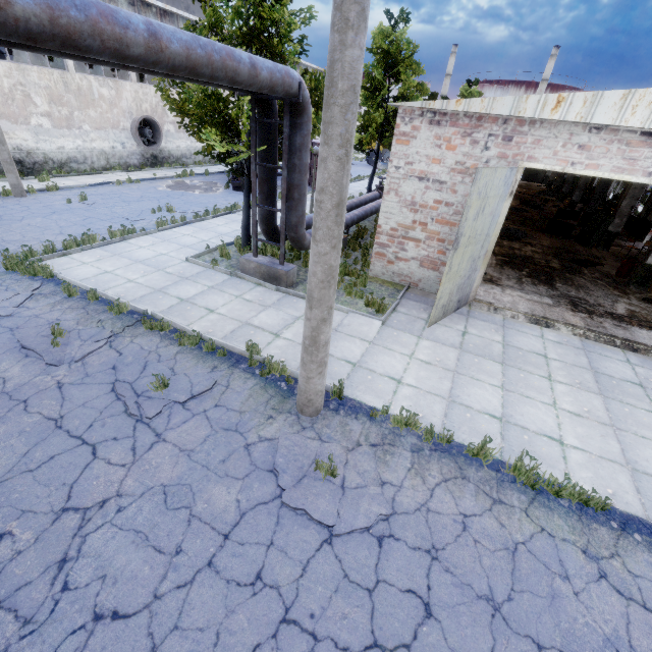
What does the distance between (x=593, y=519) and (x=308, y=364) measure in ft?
15.4

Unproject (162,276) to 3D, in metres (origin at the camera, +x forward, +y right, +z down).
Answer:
(9.83, -4.93, -1.49)

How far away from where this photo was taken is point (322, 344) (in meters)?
4.97

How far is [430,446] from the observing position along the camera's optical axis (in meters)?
5.48

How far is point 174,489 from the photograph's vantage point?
443 centimetres

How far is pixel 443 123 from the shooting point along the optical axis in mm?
8664

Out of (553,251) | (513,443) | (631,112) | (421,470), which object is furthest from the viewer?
(553,251)

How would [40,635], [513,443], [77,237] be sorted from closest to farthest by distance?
[40,635]
[513,443]
[77,237]

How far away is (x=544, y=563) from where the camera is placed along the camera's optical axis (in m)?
4.11

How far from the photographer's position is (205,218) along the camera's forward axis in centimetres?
1512

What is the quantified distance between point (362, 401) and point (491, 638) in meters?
3.49

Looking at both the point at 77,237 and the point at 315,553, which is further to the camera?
the point at 77,237

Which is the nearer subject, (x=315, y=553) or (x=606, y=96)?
(x=315, y=553)

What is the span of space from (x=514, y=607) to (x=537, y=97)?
9.63 meters

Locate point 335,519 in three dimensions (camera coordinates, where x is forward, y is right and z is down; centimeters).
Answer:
(427, 13, 253)

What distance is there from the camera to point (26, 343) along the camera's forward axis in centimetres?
636

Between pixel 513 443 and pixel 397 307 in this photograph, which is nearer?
pixel 513 443

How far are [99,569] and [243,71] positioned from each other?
25.6ft

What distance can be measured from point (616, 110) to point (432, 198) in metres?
4.14

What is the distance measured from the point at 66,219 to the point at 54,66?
3856 cm

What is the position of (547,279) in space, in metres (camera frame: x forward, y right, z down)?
(12.74, 8.66, -1.81)

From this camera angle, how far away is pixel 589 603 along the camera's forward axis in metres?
3.80

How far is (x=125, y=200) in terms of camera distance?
16766 millimetres
